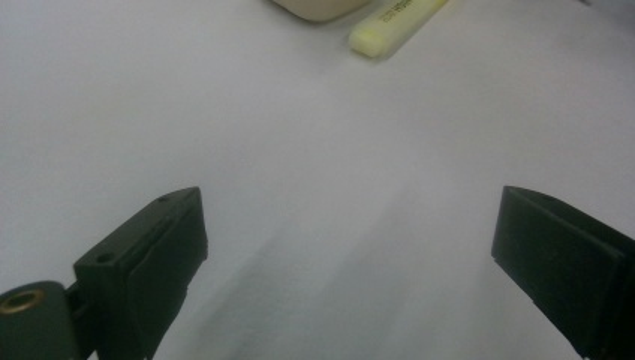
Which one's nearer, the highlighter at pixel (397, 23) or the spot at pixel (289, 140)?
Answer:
Pretty sure it's the spot at pixel (289, 140).
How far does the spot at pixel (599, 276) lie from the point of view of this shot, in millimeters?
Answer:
Looks like 61 mm.
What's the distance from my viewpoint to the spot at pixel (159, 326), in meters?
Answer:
Roughly 0.069 m from the viewpoint.
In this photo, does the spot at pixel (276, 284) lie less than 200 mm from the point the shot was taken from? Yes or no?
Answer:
Yes.
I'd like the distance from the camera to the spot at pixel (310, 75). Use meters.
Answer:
Somewhere near 0.191 m.
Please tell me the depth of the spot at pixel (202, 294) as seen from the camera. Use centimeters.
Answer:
Somewhere near 12.1 cm.
